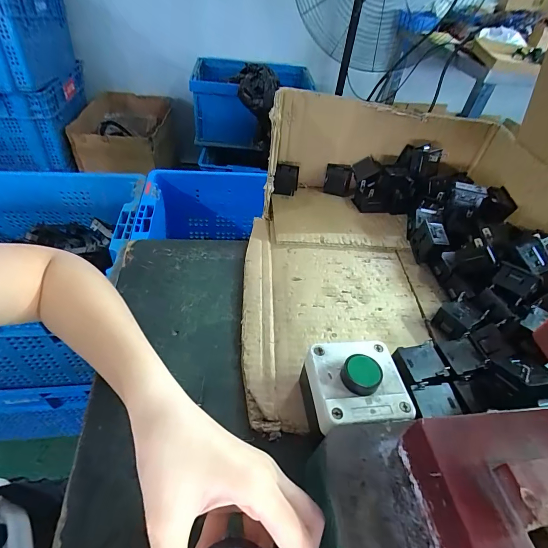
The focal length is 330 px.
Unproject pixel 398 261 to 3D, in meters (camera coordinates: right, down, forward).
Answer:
(0.161, -0.017, 0.427)

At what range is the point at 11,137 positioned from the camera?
1.263 m

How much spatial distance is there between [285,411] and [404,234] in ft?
0.979

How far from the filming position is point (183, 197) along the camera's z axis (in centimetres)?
85.9

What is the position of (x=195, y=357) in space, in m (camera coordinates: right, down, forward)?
(-0.073, 0.077, 0.307)

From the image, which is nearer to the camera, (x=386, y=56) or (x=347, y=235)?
(x=347, y=235)

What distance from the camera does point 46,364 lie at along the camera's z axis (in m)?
0.657

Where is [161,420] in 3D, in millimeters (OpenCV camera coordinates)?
(-64, 83, 188)

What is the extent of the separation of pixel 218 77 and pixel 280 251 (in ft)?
4.340

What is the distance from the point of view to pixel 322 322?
346 millimetres

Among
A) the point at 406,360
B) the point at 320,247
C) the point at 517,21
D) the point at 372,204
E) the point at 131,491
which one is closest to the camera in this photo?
the point at 131,491

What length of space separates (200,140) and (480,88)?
3.640 ft

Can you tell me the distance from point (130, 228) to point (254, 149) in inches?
38.41

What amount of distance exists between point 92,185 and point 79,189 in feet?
0.109

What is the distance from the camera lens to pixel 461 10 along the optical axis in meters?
1.448

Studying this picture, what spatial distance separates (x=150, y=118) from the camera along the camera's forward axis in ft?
5.549

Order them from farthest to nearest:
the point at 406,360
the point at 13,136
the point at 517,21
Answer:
the point at 517,21
the point at 13,136
the point at 406,360

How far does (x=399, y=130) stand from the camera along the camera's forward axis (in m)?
0.504

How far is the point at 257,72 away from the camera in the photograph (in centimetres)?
123.8

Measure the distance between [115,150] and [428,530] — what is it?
1569 mm

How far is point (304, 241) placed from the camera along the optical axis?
428mm

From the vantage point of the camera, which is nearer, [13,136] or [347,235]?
[347,235]

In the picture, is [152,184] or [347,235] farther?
[152,184]
